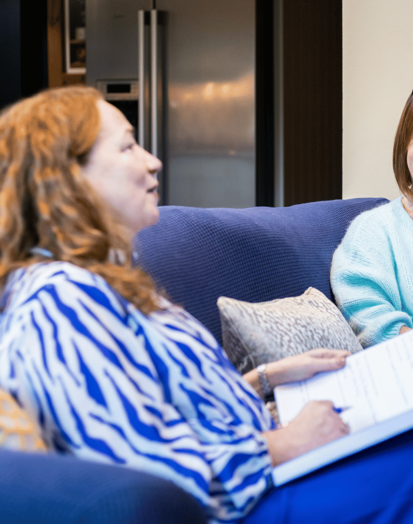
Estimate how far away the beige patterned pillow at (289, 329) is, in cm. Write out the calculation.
Endpoints: (222, 347), (348, 324)
True size: about 22.9 cm
Size in pixels = sqrt((348 - 222)^2 + (347 - 324)^2) = 128 px
Focal length: about 1480 px
Depth = focal length * true size / size in pixels = 1480 * 22.9 / 128 = 264.8 cm
